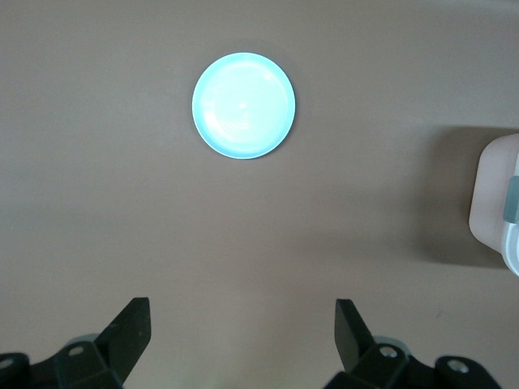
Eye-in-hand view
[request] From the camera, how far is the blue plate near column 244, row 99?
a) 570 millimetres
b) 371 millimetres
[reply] a) 570 millimetres
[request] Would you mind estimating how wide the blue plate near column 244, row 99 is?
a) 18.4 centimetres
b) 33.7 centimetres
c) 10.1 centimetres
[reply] a) 18.4 centimetres
